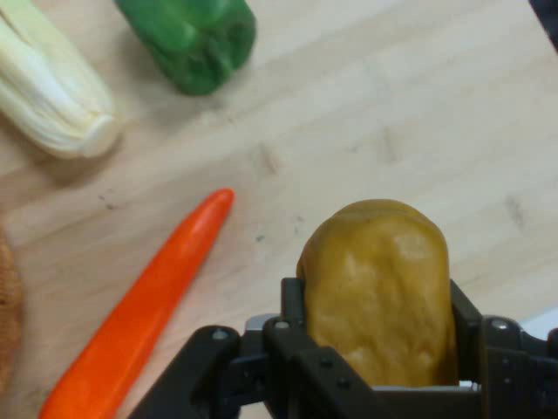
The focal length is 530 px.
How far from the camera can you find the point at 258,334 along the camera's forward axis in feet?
0.463

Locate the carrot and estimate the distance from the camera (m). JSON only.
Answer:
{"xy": [144, 318], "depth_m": 0.305}

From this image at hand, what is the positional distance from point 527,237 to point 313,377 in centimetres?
26.4

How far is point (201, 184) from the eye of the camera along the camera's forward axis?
13.28 inches

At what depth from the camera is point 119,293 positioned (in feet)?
1.078

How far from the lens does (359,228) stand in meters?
0.156

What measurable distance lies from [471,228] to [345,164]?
0.086 meters

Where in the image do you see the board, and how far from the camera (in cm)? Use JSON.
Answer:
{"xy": [418, 113], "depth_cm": 33.9}

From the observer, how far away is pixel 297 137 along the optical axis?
1.115ft

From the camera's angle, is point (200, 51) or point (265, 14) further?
point (265, 14)

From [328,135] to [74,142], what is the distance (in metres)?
0.155

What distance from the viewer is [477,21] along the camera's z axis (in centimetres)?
34.7

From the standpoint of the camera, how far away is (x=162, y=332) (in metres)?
0.322

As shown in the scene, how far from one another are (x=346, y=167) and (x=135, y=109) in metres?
0.143

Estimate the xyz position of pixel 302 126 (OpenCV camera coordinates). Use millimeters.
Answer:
(15, -54, 341)

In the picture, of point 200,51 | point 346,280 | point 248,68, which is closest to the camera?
point 346,280

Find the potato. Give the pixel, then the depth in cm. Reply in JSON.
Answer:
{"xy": [376, 292], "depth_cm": 14.9}

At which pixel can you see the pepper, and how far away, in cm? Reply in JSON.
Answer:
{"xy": [190, 39], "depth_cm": 28.7}

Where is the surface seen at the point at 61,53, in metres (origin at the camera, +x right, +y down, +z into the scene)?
(-0.132, -0.094, 0.322)

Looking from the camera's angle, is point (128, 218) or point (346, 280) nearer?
point (346, 280)

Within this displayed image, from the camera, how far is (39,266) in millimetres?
333
